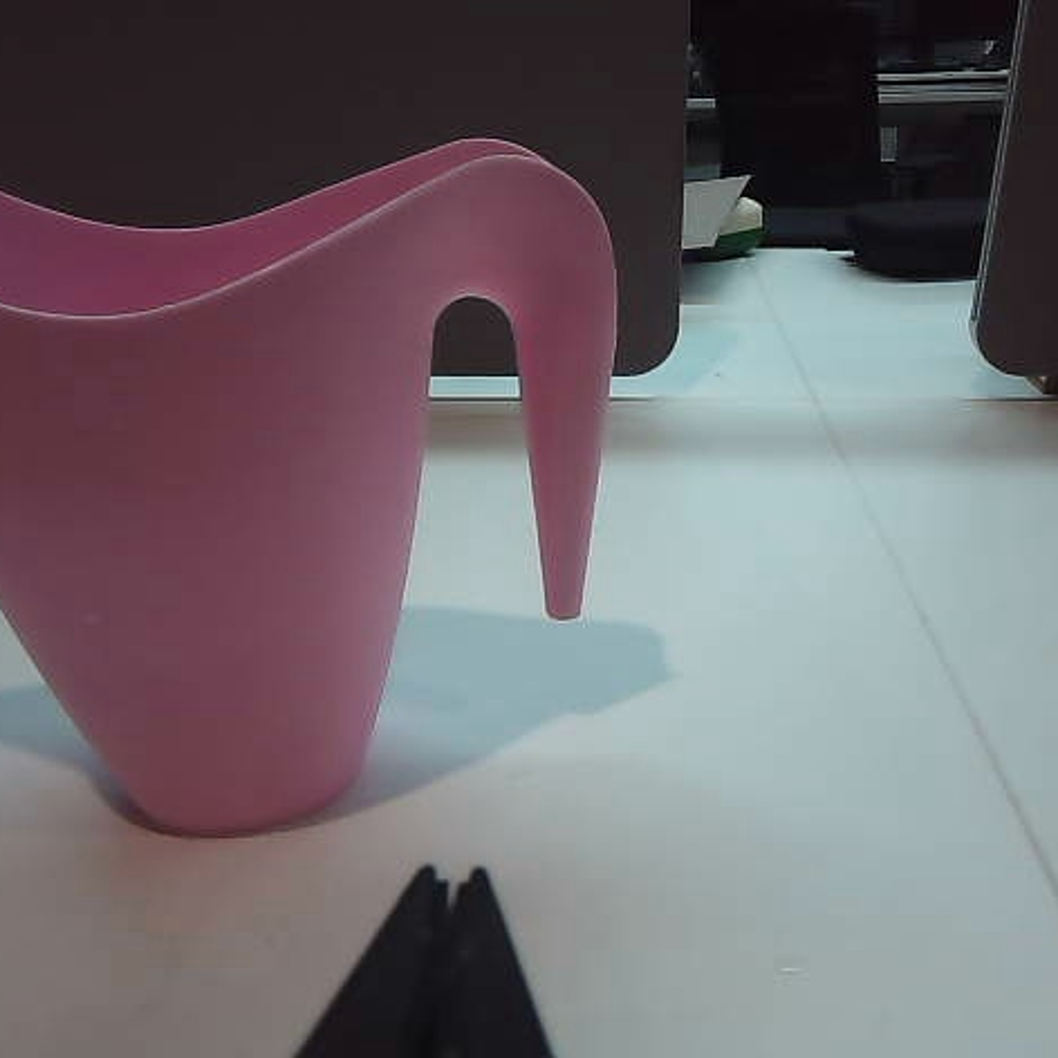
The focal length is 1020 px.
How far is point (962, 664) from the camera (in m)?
0.425
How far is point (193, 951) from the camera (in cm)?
30.3
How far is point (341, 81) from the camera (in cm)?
62.3
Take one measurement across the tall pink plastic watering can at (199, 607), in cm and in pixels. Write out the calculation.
Real size ≈ 20.2 cm
Edges: (188, 832), (219, 225)
Size in the image = sqrt((219 - 188)^2 + (832 - 225)^2) = 608 px
